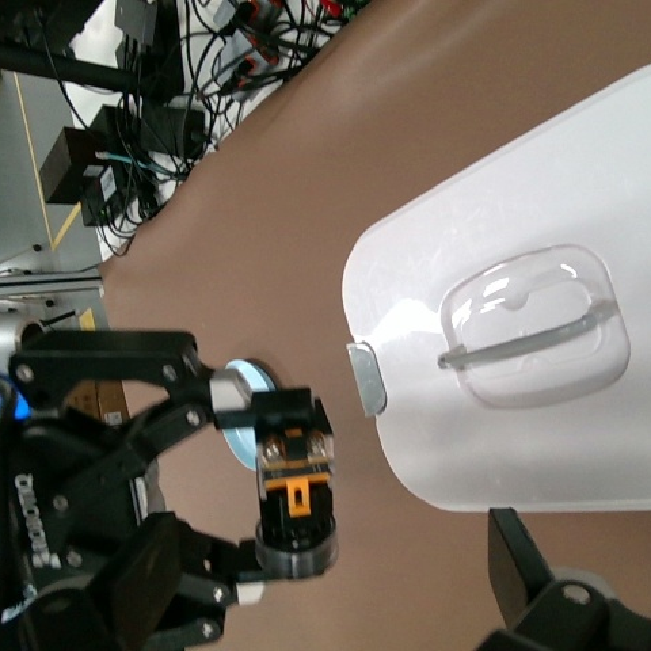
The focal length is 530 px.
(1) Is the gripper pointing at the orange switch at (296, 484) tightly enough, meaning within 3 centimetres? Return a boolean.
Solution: true
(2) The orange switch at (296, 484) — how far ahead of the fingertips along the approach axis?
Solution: 4.2 centimetres
